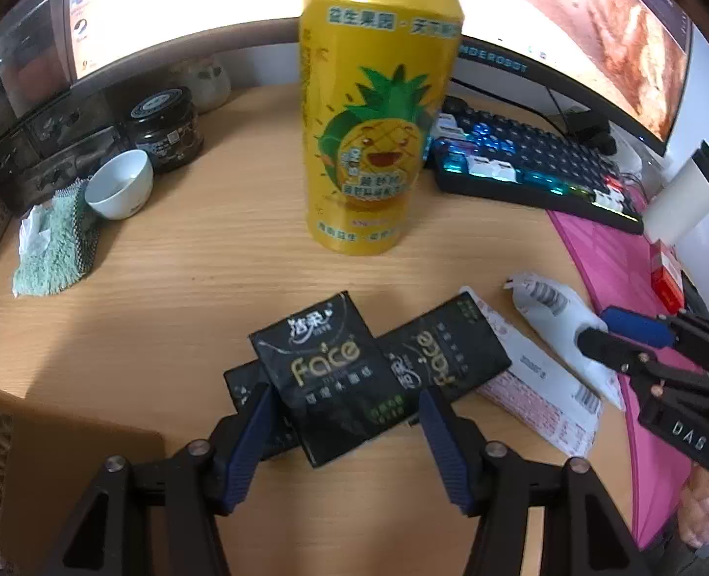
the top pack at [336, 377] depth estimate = 118 mm
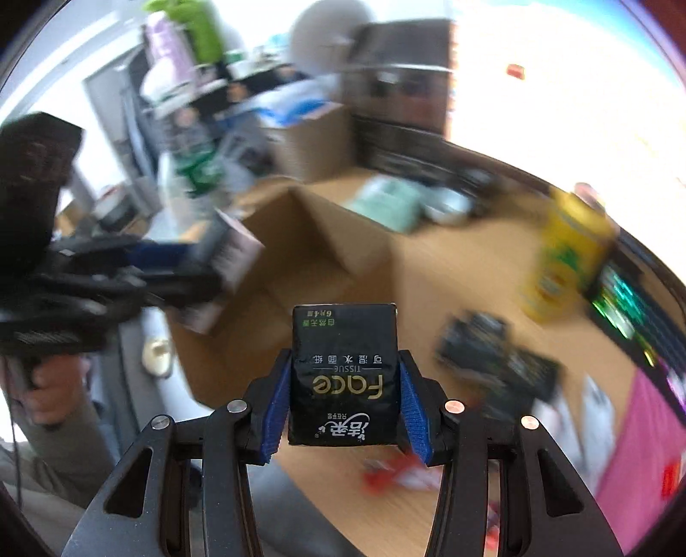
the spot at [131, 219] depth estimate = 2111 mm
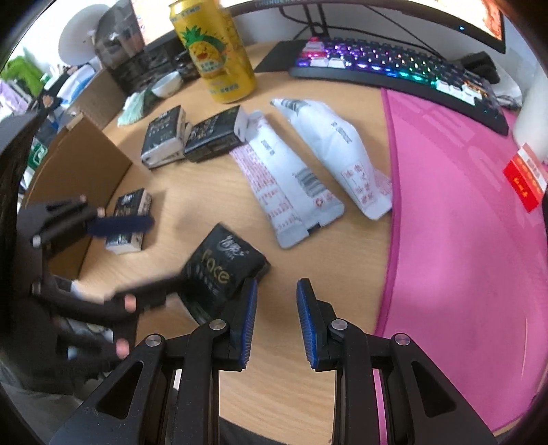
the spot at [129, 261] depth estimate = 184 mm
